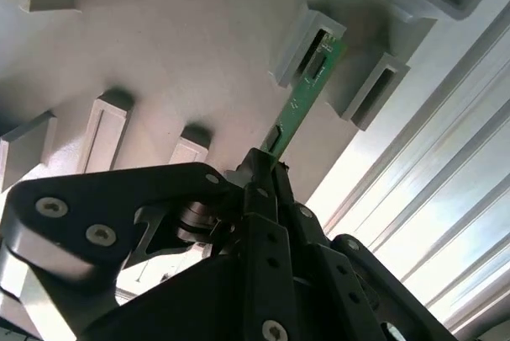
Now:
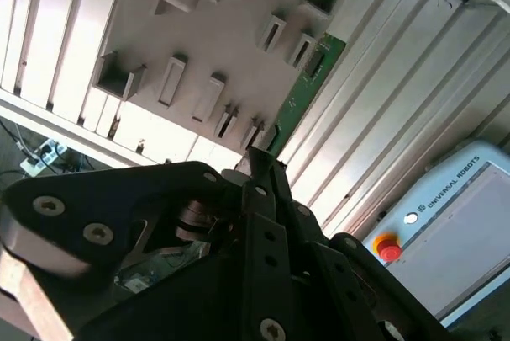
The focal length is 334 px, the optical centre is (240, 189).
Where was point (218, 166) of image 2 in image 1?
hidden
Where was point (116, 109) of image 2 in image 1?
hidden
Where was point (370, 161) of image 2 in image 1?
[465, 263]
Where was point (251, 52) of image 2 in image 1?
[263, 87]
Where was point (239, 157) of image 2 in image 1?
hidden
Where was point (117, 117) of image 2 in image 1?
hidden
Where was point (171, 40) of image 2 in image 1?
[98, 65]
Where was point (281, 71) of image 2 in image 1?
[321, 123]
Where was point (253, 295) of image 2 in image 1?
on the gripper
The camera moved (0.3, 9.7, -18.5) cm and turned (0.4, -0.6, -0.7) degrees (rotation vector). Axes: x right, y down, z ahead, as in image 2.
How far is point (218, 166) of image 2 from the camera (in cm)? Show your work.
In image 1: hidden, so can't triangulate
Depth by eye ≈ 44.4 cm
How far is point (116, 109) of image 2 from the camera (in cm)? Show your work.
In image 1: hidden, so can't triangulate
Depth by eye ≈ 41.0 cm
